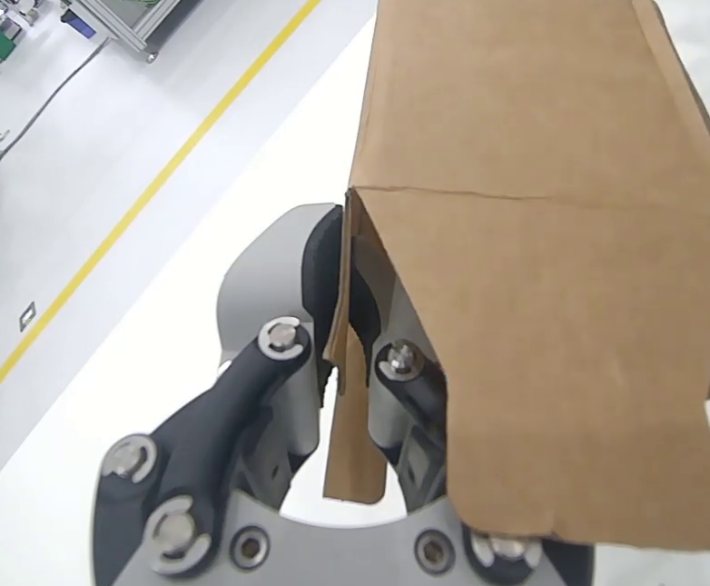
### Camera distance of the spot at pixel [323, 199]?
39.4 cm

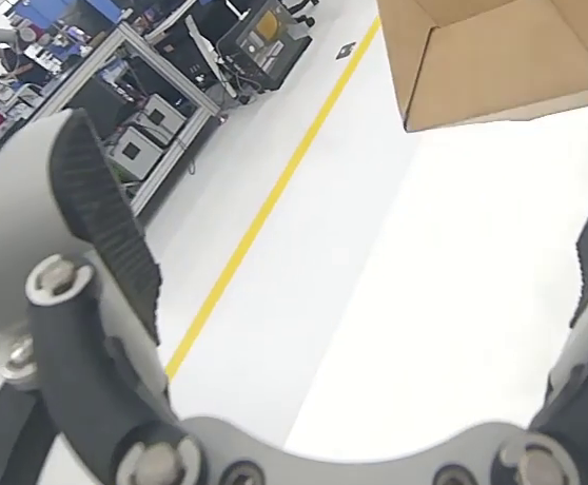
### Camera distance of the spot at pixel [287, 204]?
224.7 cm

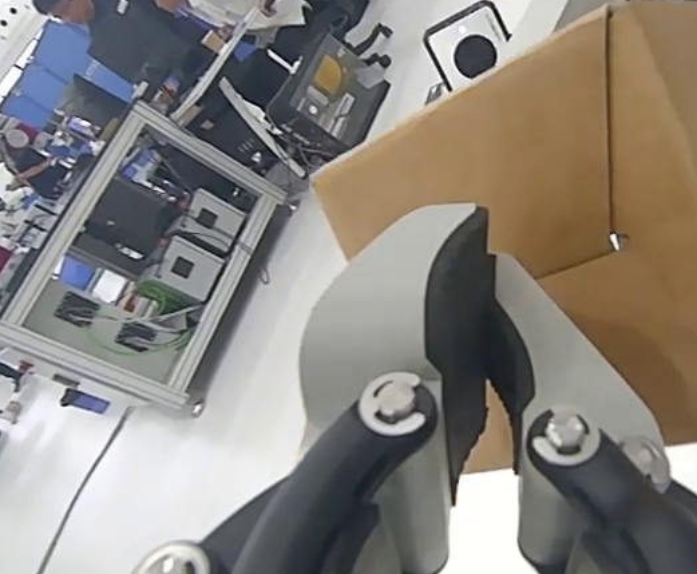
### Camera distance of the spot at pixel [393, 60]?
338.1 cm

